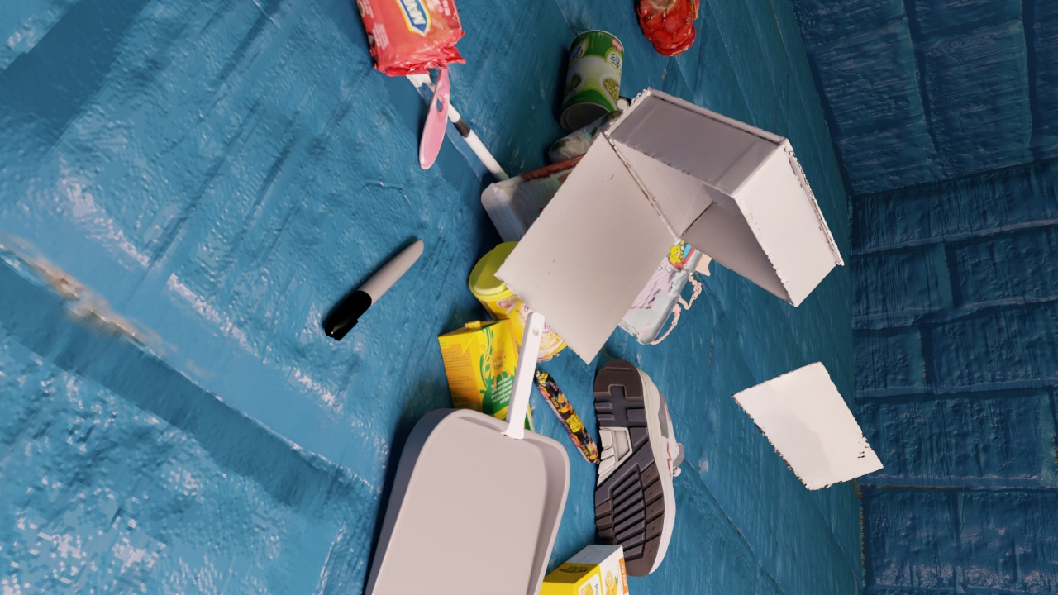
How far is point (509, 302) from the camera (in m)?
0.678
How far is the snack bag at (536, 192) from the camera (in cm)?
78.9
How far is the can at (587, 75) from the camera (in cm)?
92.1
